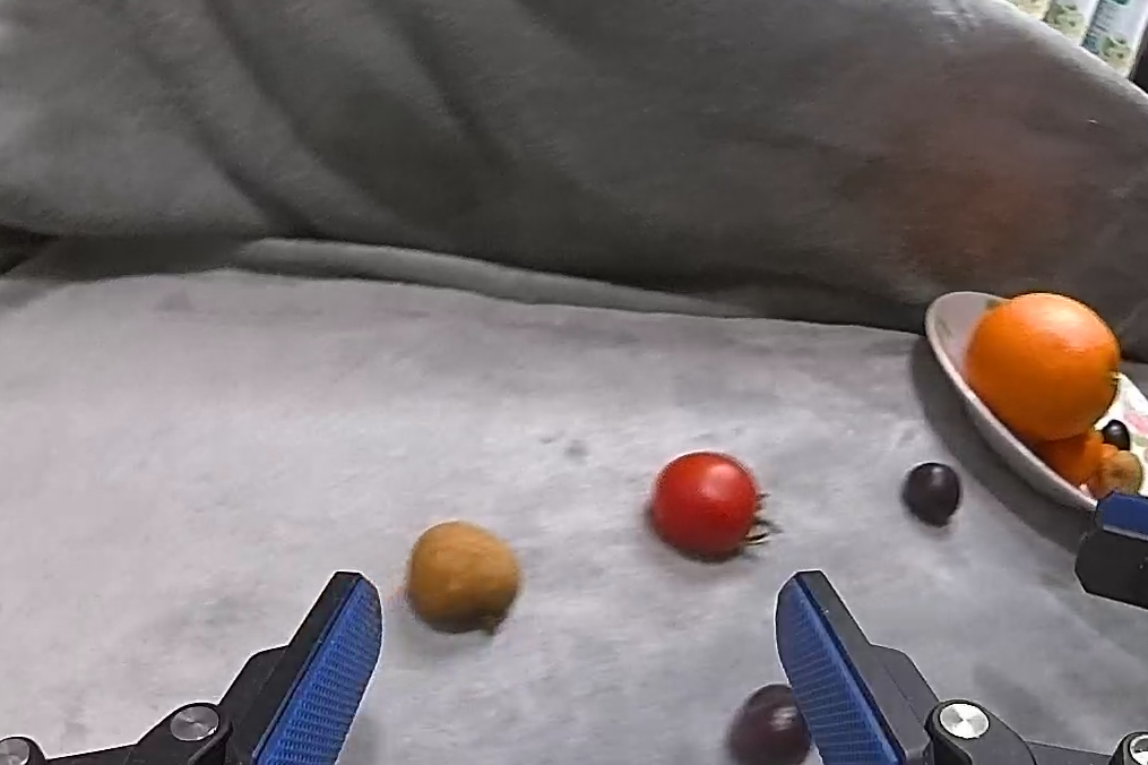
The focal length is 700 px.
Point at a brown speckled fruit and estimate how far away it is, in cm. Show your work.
Pixel: (464, 579)
Edge pixels: (409, 564), (517, 591)
Apparent span = sqrt((517 - 409)^2 + (591 - 564)^2) = 111 px
Actual span: about 2.9 cm
Depth = focal length * actual span / apparent span = 700 * 2.9 / 111 = 18.3 cm
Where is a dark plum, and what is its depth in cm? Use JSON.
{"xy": [771, 738], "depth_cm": 15.7}
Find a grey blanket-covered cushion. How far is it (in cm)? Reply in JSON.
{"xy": [425, 28], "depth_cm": 22.5}
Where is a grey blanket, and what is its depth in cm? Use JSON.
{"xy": [112, 472], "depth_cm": 18.4}
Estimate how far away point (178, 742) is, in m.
0.068
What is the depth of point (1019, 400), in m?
0.251
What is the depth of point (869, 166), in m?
0.284
